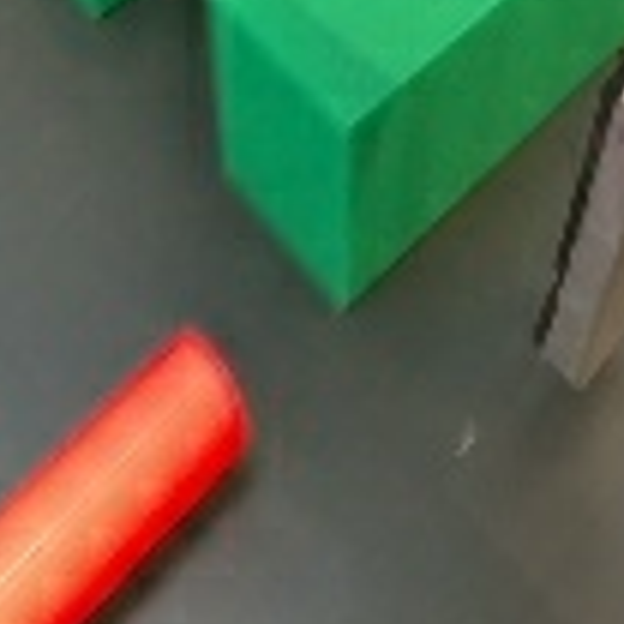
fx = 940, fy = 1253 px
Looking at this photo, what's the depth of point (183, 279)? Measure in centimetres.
Approximately 15.0 centimetres.
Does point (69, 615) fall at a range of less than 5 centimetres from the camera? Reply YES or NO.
NO.
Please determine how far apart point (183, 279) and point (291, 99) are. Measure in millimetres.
Approximately 32 millimetres.
